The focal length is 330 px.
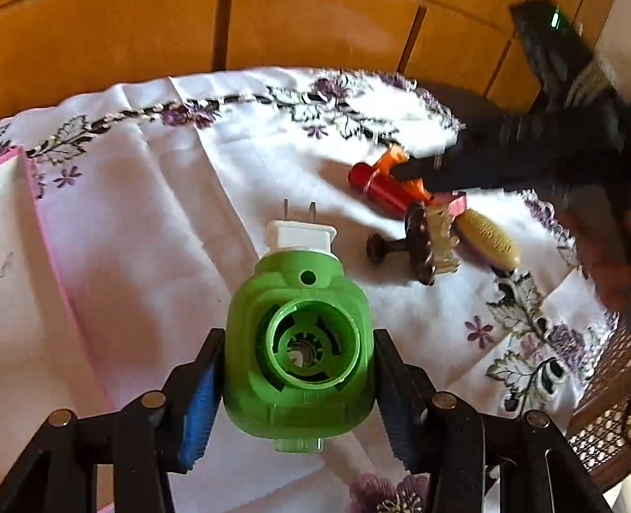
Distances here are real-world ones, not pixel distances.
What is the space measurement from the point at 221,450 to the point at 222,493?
0.082 ft

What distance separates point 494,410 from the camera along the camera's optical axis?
19.4cm

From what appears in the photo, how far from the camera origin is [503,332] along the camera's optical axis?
238mm

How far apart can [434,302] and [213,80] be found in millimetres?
386

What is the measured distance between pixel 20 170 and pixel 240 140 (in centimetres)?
22.7

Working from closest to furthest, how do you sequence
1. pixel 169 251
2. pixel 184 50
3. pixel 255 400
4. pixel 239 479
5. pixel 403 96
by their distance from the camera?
pixel 255 400 → pixel 239 479 → pixel 169 251 → pixel 184 50 → pixel 403 96

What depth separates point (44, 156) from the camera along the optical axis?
0.240 meters

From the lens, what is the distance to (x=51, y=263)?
0.178 metres

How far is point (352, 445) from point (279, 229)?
0.130 meters

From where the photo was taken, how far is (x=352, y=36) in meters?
0.503

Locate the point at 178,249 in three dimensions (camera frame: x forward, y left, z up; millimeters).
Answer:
(220, 97, 5)

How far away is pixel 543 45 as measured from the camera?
11.8cm

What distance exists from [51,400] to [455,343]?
0.894 feet

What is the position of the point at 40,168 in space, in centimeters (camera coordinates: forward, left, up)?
(22.9, 26.6, 8.5)

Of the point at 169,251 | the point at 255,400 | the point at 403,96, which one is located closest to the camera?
the point at 255,400

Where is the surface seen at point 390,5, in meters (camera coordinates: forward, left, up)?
(0.473, -0.147, 0.465)

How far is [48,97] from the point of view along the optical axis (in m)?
0.322

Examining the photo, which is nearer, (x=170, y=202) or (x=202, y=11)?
(x=170, y=202)

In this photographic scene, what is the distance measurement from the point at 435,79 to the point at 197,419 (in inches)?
32.56

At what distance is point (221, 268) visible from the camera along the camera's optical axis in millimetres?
220

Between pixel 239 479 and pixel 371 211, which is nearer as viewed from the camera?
pixel 239 479

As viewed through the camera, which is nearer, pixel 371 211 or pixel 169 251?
pixel 169 251

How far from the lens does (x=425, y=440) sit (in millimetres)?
65
